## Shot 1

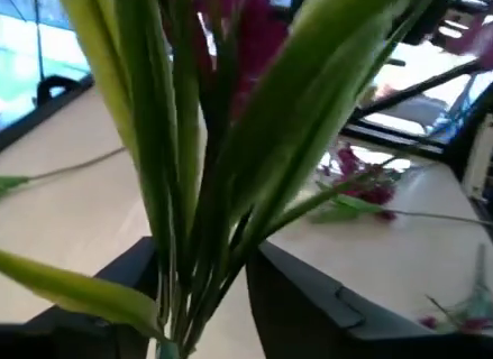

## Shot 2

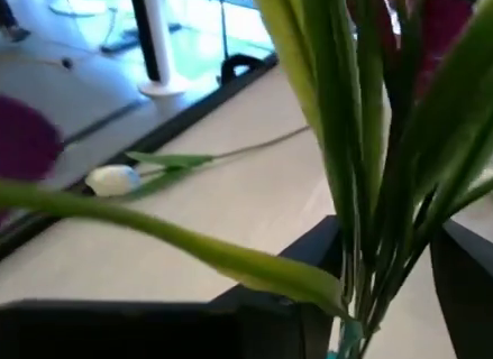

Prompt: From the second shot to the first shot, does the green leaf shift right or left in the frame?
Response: left

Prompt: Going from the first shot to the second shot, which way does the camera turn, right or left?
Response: left

